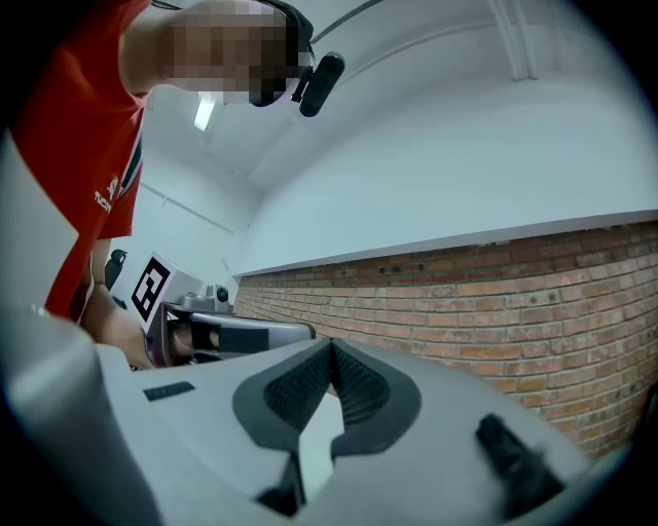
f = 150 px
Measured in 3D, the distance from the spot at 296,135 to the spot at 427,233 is 2.2m.
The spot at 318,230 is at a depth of 1.1m.
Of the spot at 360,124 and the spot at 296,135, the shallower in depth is the spot at 360,124.
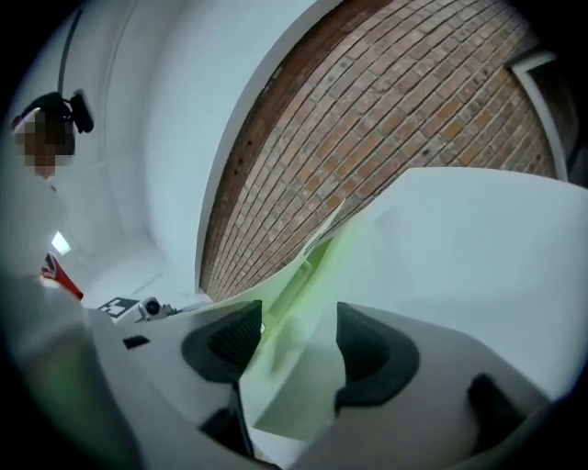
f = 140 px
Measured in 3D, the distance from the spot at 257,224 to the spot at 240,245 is 0.3m.
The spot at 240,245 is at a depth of 1.0m.
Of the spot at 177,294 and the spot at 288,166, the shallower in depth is the spot at 288,166.
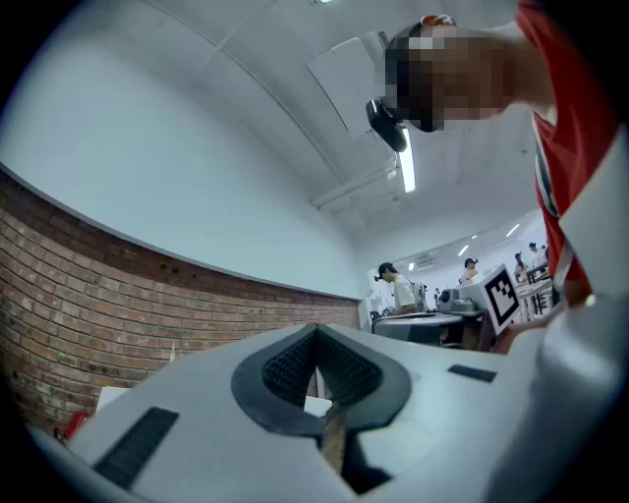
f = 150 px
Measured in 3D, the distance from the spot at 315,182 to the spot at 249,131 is 1.3m.
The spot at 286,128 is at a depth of 1.6m.
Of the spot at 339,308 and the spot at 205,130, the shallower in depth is the spot at 205,130.
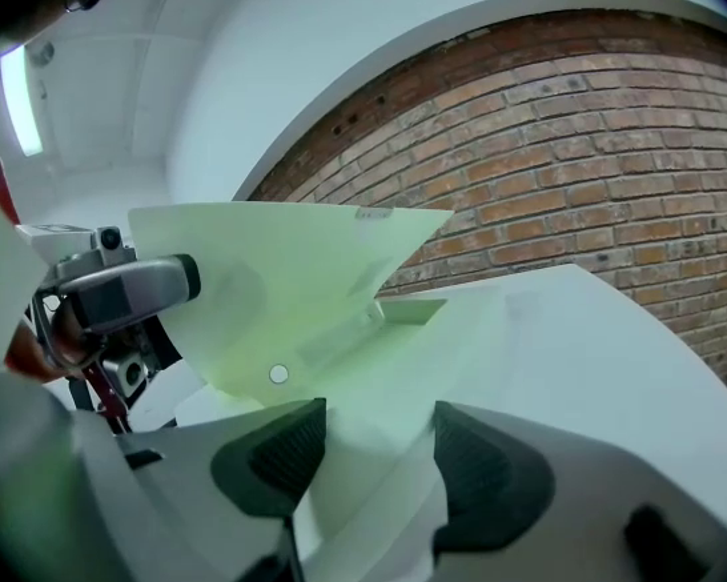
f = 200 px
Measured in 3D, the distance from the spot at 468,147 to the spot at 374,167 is 0.3m.
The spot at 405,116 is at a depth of 0.5m.
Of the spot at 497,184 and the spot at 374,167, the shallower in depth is the spot at 497,184.
